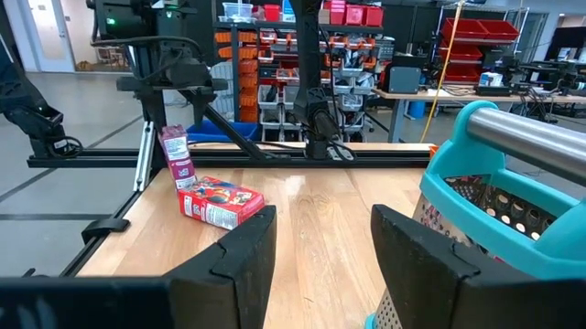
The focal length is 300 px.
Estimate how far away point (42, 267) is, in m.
1.494
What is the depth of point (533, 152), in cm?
16.8
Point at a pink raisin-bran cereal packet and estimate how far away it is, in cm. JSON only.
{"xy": [174, 135], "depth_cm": 51.2}
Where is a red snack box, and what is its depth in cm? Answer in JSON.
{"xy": [218, 202], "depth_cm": 46.9}
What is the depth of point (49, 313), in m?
0.036
